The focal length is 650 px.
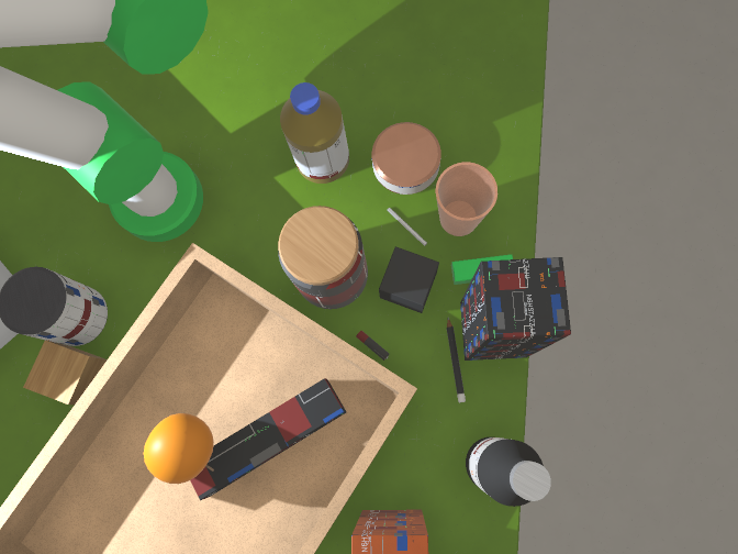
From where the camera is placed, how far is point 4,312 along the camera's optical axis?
692 millimetres

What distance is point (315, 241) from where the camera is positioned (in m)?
0.662

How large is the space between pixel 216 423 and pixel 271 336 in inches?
4.67

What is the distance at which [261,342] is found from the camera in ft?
2.560

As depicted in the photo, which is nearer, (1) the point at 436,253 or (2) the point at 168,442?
(2) the point at 168,442

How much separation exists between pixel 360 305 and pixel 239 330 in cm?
14.9

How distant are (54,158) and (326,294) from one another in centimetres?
28.8

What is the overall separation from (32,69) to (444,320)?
2.115 feet

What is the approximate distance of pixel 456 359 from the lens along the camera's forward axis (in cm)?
75.9

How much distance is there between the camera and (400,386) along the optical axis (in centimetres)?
69.0

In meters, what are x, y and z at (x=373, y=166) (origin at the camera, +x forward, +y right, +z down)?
(0.796, 0.006, -0.135)

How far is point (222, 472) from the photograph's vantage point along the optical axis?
71.5 cm

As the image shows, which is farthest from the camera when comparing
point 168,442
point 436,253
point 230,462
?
point 436,253

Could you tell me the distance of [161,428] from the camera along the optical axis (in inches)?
26.33

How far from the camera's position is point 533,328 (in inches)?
22.30

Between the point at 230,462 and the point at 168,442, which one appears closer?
the point at 168,442

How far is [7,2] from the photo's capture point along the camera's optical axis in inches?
16.82

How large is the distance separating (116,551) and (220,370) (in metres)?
0.228

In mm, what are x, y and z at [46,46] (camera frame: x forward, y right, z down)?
(887, -437, -313)

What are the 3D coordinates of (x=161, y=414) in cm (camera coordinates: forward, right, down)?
(76.7, -24.3, 16.2)

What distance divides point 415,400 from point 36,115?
1.586ft

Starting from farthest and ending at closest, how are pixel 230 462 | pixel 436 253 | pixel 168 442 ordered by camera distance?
pixel 436 253 → pixel 230 462 → pixel 168 442

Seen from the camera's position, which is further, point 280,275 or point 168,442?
point 280,275
